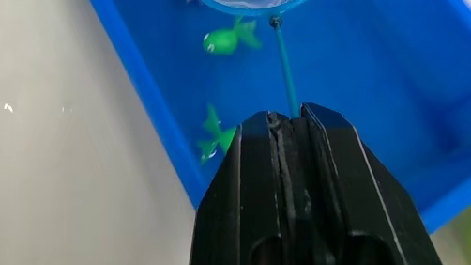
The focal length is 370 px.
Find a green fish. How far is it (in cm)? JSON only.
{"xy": [221, 40], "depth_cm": 25.6}
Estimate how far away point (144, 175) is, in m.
0.242
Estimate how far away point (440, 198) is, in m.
0.178
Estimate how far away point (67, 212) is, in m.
0.231
